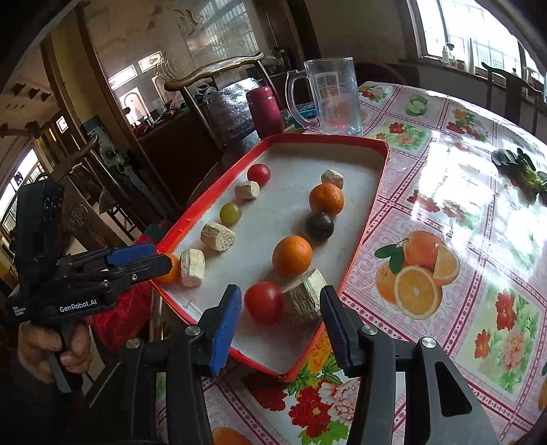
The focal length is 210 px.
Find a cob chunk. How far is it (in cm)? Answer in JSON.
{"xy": [305, 299], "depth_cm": 13.8}
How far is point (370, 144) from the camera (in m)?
0.262
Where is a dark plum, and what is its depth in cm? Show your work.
Position in the image: (319, 225)
Edge pixels: (309, 217), (330, 236)
Size in the image = sqrt((330 - 309)^2 + (236 - 217)^2) = 28 px
Physical size ≈ 2.7 cm
Distance = focal length * physical size / size in the image = 210 * 2.7 / 28 = 20.2 cm
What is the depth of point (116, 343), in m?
0.393
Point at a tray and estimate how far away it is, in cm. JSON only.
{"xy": [354, 211], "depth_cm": 21.7}
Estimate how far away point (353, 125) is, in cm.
30.3
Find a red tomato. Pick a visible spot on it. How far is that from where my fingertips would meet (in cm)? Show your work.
Where the fingertips would meet: at (280, 293), depth ≈ 12.9 cm
Red tomato: at (264, 302), depth ≈ 14.8 cm
Ahead = object depth - fingertip depth = 14.8 - 12.9 = 1.9 cm
Right of the fingertips ≈ -1.2 cm
Down from the fingertips ≈ 1.2 cm
Total distance = sqrt(ahead^2 + right^2 + down^2) = sqrt(1.9^2 + (-1.2)^2 + 1.2^2) = 2.5 cm
